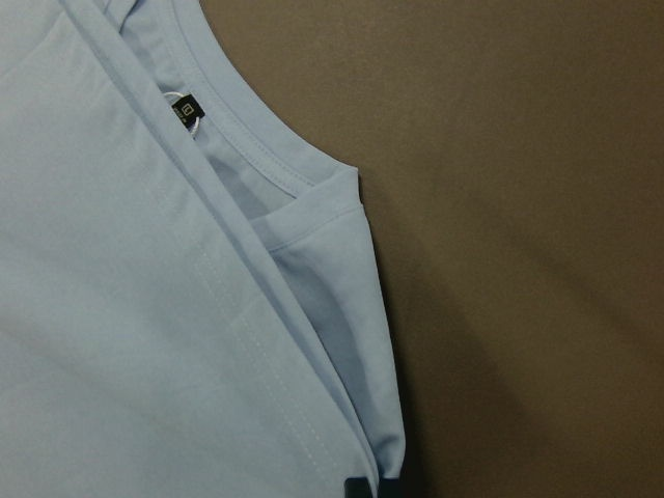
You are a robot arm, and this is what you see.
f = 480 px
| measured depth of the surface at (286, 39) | 239 millimeters |
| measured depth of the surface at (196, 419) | 202 millimeters |
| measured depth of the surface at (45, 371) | 234 millimeters |
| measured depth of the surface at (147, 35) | 262 millimeters |
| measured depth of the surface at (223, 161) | 235 millimeters |
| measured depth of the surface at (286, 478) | 185 millimeters |
